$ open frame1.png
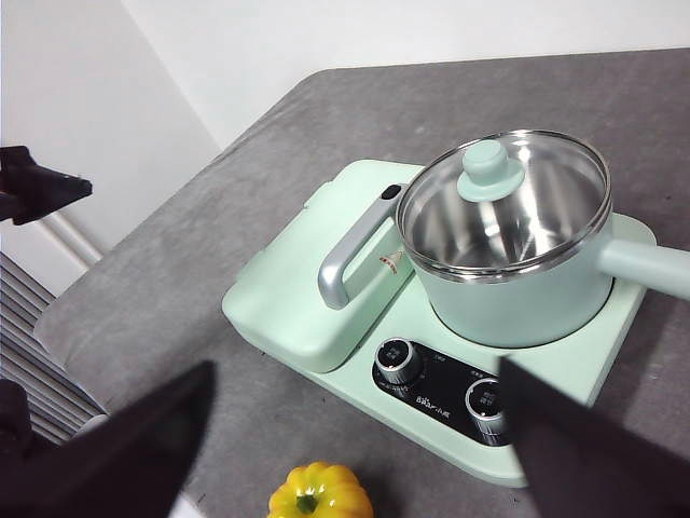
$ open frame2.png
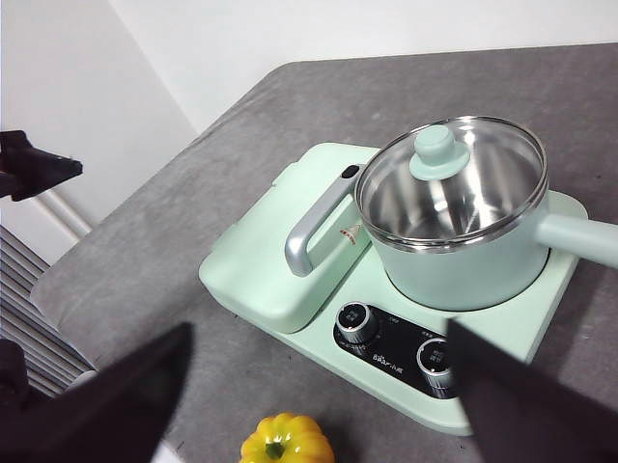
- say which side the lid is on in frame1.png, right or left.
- Right.
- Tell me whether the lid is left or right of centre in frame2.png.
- Right.
